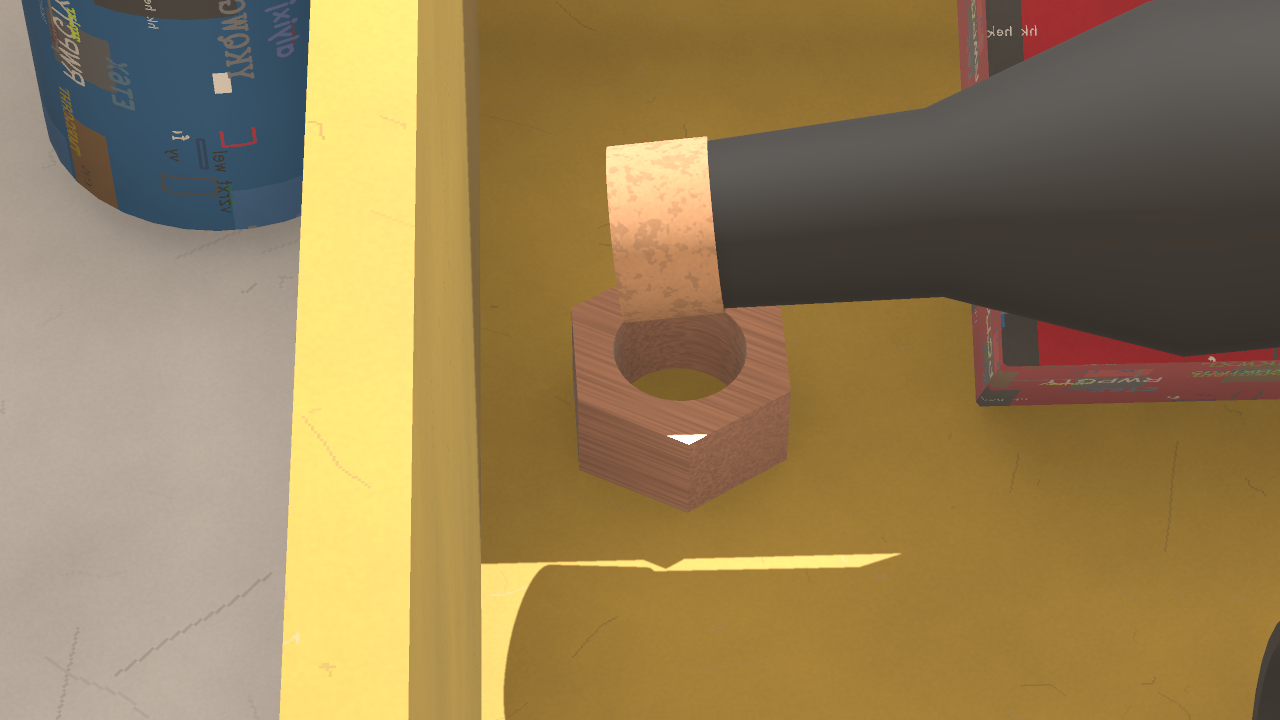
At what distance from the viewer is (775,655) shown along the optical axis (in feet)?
1.91

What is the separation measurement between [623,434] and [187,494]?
84 mm

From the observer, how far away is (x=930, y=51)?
677mm

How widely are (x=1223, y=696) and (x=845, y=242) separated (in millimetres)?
109

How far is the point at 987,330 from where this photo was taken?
0.60 metres

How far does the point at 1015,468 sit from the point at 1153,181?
97 mm

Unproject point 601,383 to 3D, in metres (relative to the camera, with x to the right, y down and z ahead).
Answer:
(-0.007, 0.004, 0.594)

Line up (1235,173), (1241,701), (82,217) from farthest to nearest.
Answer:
1. (82,217)
2. (1241,701)
3. (1235,173)

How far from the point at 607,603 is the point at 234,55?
4.81 inches

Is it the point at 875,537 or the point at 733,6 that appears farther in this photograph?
the point at 733,6

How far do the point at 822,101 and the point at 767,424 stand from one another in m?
0.10

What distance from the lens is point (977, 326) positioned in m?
0.61

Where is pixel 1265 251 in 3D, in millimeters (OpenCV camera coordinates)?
(100, -17, 525)

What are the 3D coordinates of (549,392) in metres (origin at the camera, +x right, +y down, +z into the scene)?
(-0.017, 0.006, 0.619)

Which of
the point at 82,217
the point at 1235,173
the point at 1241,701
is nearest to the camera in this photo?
the point at 1235,173

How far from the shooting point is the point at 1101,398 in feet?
2.01

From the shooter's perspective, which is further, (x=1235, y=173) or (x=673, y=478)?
(x=673, y=478)

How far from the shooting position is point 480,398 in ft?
2.03

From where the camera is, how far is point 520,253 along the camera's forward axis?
641mm

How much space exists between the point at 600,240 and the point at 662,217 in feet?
0.33

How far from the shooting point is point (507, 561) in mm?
594

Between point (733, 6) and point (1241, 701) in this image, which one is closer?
point (1241, 701)

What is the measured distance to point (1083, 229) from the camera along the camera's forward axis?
530 millimetres
